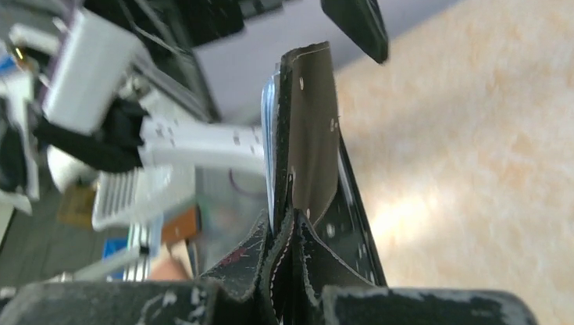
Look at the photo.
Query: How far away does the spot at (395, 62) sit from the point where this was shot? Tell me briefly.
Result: Somewhere near 64.9 centimeters.
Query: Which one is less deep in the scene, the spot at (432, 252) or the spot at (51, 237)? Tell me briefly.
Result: The spot at (432, 252), it seems.
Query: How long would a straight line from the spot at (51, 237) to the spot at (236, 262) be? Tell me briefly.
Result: roughly 351.4 centimeters
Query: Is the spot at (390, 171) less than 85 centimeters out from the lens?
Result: yes
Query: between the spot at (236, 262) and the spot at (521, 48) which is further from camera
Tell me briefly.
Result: Farther: the spot at (521, 48)
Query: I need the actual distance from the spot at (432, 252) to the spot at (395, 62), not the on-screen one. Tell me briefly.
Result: It's about 36.9 centimeters.
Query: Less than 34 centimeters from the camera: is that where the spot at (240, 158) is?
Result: no
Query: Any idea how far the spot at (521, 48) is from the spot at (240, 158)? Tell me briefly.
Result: The distance is about 47.0 centimeters.
